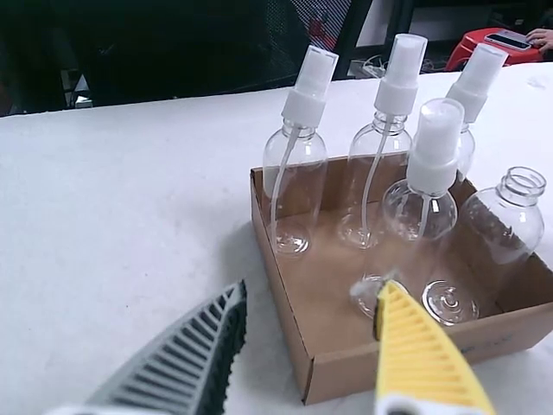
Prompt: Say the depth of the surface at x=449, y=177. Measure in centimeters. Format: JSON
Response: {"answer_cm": 19.3}

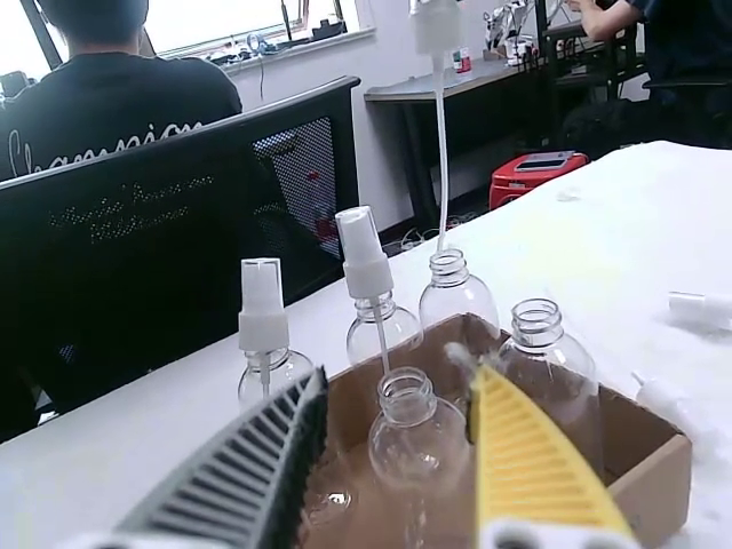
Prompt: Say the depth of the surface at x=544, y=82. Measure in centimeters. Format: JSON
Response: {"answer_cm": 230.7}

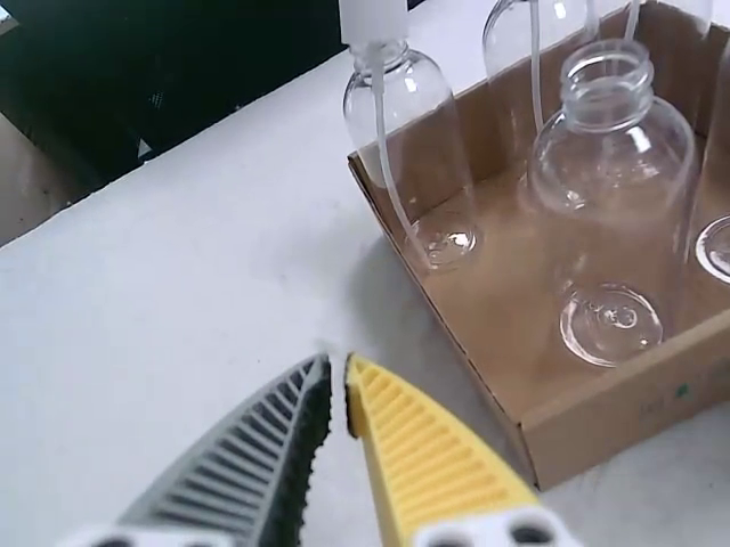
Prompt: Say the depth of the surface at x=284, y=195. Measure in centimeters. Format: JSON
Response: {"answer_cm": 36.2}

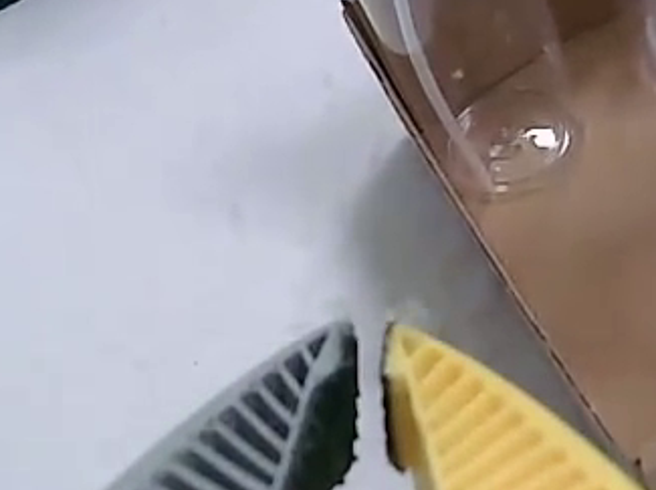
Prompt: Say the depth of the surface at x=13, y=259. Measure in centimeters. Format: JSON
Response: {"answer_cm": 34.5}

